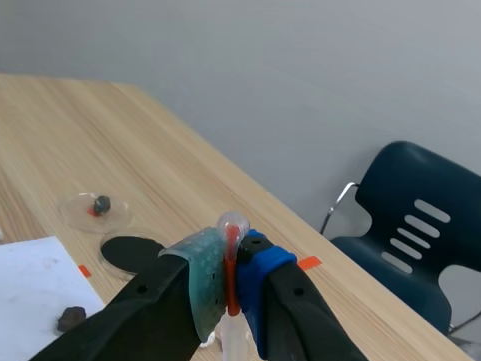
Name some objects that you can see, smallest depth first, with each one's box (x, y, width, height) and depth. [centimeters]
1. dark brown rock: [57, 306, 30, 27], 36.0 cm
2. black round disc: [100, 236, 64, 38], 47.5 cm
3. clear petri dish: [99, 227, 66, 53], 47.5 cm
4. clear petri dish: [60, 193, 72, 40], 50.8 cm
5. red tape piece: [297, 256, 25, 15], 60.0 cm

